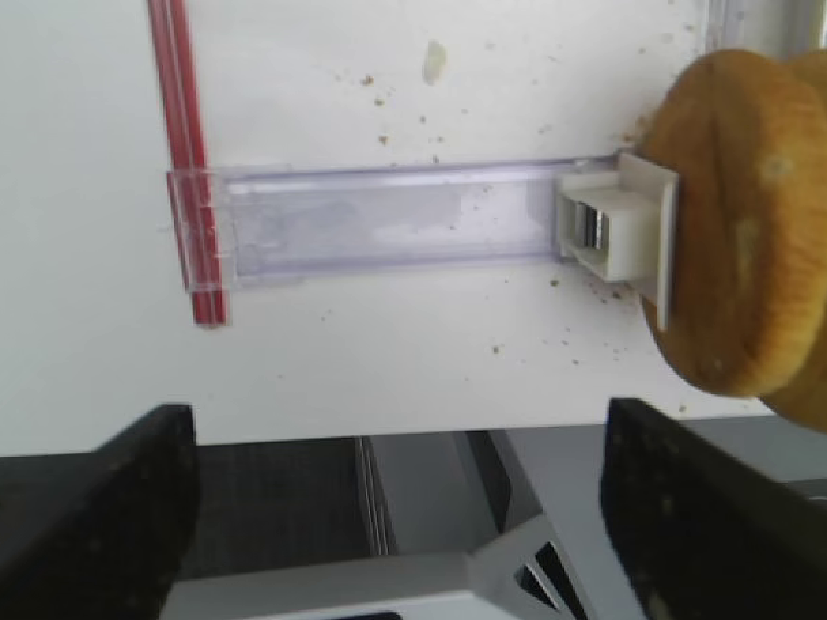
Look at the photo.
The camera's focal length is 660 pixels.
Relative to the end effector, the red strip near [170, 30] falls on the left.
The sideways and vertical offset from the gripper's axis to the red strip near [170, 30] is 6.6 centimetres left and 7.1 centimetres up.
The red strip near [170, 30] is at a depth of 19.6 centimetres.
